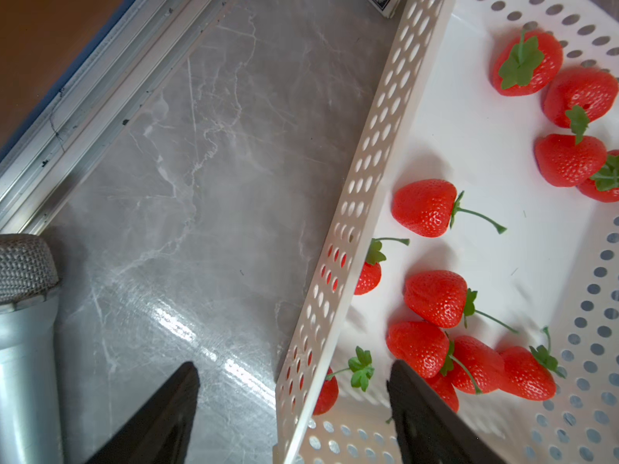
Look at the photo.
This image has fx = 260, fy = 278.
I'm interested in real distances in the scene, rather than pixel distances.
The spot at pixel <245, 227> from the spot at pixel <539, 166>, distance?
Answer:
approximately 263 mm
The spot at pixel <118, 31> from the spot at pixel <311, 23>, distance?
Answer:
approximately 133 mm
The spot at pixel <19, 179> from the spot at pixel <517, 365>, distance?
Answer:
approximately 408 mm
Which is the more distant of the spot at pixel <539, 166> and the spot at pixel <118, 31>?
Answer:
the spot at pixel <539, 166>
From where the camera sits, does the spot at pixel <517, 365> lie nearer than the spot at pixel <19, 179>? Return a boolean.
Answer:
false
